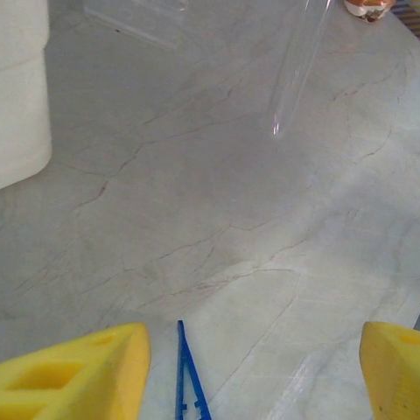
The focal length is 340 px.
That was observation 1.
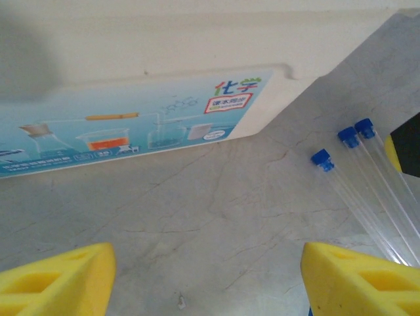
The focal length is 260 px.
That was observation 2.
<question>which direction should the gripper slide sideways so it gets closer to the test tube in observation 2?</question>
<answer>Right.</answer>
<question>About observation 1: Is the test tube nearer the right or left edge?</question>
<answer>Right.</answer>
